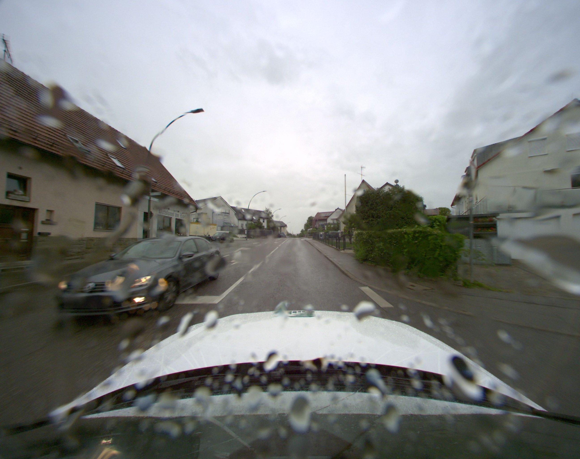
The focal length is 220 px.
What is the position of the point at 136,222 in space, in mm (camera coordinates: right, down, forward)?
(-10984, -361, 15091)

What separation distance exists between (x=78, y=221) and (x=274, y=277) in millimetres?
11302

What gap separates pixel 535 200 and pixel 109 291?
18.3 metres

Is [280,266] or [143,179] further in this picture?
[143,179]

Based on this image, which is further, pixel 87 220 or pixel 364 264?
pixel 87 220

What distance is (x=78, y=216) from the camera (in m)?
11.1

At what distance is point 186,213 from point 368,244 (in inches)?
741

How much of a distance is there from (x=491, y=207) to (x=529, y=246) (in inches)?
102

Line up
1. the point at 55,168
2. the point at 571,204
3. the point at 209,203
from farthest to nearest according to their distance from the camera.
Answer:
the point at 209,203, the point at 571,204, the point at 55,168

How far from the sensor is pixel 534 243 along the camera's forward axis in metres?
11.4

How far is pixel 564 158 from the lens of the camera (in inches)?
571

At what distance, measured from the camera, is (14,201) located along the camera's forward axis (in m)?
8.64

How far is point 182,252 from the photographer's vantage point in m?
5.99

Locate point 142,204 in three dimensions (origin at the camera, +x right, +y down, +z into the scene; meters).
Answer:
(-10.98, -1.67, 15.76)

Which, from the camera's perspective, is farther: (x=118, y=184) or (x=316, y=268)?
(x=118, y=184)

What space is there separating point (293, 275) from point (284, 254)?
6.49m

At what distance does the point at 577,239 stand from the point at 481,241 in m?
5.58

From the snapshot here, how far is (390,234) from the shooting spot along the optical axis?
7.48 meters

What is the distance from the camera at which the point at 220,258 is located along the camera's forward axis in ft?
24.6

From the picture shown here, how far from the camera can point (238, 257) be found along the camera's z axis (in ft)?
41.8

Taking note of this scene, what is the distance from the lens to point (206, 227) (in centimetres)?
3949

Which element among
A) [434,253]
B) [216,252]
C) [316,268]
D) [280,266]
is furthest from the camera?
[280,266]

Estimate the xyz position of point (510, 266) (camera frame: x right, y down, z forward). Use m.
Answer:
(8.68, 1.52, 8.71)
